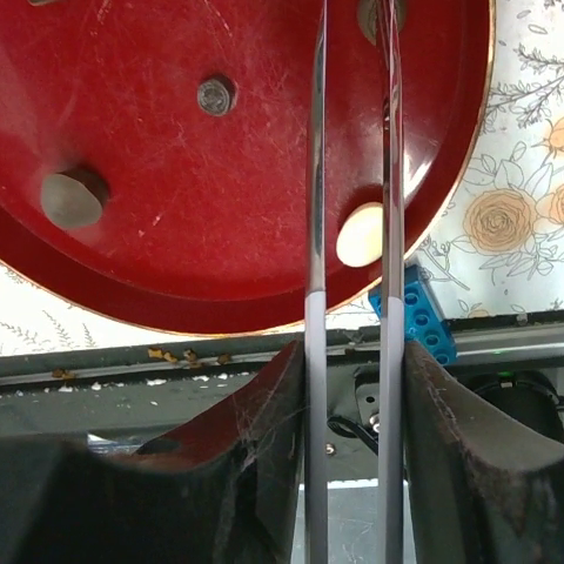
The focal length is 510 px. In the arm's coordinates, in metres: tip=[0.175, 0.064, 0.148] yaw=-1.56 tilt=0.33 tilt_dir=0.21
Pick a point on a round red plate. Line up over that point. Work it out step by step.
Round red plate: pixel (11, 91)
Going straight down, the gripper lands at: (375, 181)
Error right in the picture ≈ -0.187 m
Error up in the picture ≈ 0.046 m
Picture right, in the arm's axes = (cos(yaw), sin(yaw)) = (cos(-1.56), sin(-1.56)) = (0.011, -1.000)
Picture up, in the arm's axes = (-sin(yaw), cos(yaw)) = (1.000, 0.011)
Move = error right * picture right + error up * picture up = -0.187 * (0.011, -1.000) + 0.046 * (1.000, 0.011) = (0.044, 0.188) m
Goal = tip + move = (0.175, 0.064) + (0.044, 0.188) = (0.219, 0.252) m
Distance to move = sqrt(0.044^2 + 0.188^2) = 0.193 m
Lined up before the move (within 0.02 m)? 0.193 >= 0.02, so no
